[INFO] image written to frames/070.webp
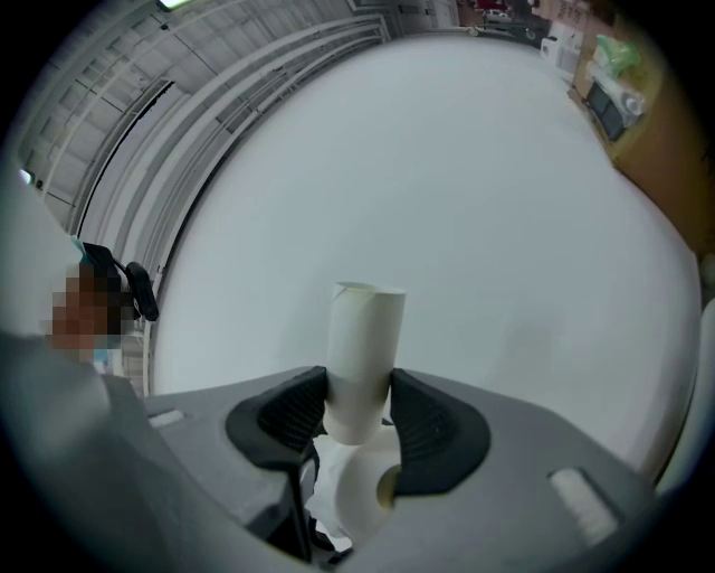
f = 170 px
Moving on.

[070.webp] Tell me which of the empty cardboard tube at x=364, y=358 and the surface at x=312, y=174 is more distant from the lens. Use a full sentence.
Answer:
Between the surface at x=312, y=174 and the empty cardboard tube at x=364, y=358, the one that lies farther from the camera is the surface at x=312, y=174.
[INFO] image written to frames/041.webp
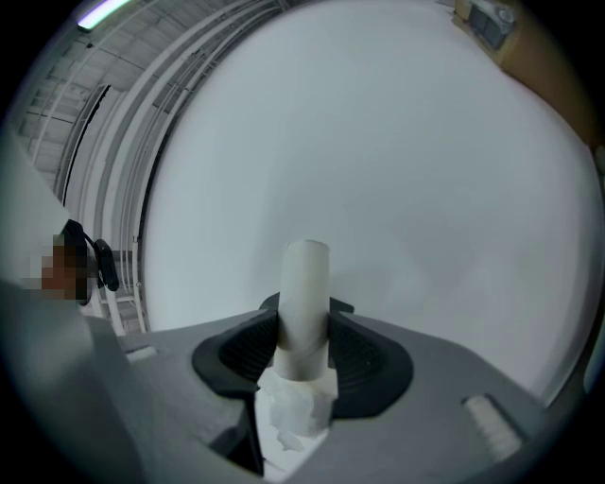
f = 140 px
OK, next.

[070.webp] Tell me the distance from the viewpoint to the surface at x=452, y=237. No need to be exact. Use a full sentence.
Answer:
The z-distance from the camera to the surface at x=452, y=237 is 10 in.
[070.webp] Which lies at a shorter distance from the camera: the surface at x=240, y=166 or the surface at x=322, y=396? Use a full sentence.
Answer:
Checking the surface at x=240, y=166 against the surface at x=322, y=396, the one with less depth is the surface at x=322, y=396.
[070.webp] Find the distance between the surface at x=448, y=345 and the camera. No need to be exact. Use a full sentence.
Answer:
The surface at x=448, y=345 has a depth from the camera of 8 in.
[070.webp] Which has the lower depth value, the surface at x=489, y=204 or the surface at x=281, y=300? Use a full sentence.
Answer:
The surface at x=489, y=204 and the surface at x=281, y=300 differ in depth, and the closer of them is the surface at x=489, y=204.
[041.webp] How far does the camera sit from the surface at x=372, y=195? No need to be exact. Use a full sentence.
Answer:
The estimated depth of the surface at x=372, y=195 from the camera is 8 in.
